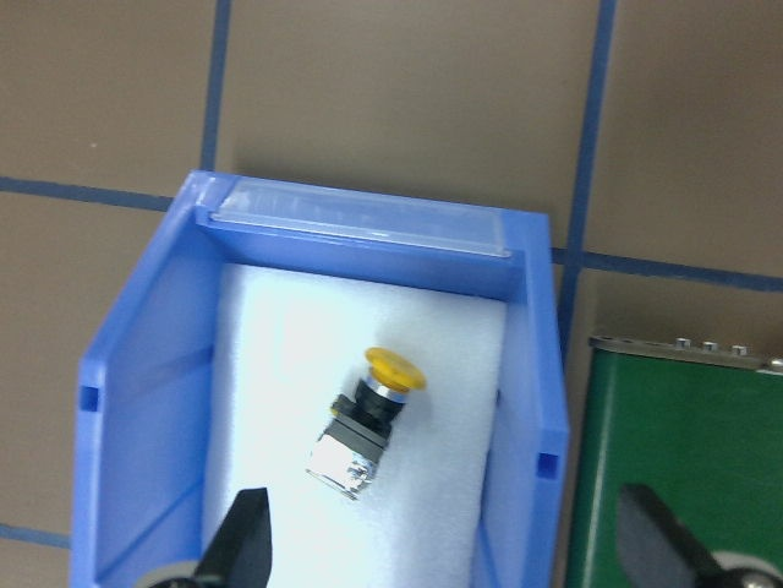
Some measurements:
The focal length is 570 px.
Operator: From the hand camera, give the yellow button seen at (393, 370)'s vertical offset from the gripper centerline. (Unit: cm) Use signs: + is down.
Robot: -0.2
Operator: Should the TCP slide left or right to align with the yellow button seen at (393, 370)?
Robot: left
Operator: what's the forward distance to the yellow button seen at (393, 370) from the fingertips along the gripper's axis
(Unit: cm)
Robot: 14.2
